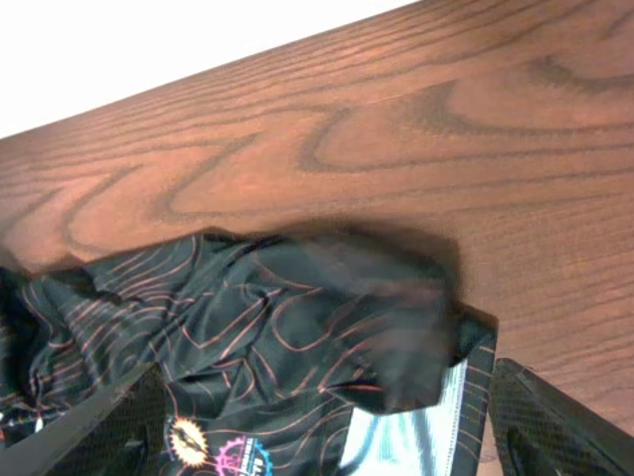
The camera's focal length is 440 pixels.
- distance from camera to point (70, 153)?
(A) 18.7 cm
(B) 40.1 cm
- (B)
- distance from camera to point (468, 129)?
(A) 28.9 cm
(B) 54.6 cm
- (A)
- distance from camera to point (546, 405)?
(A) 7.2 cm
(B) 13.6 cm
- (A)
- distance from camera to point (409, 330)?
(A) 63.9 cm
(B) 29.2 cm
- (B)
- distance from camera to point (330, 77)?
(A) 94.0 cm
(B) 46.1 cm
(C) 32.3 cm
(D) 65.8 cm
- (C)
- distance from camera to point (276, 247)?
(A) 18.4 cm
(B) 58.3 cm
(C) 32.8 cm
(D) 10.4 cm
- (C)
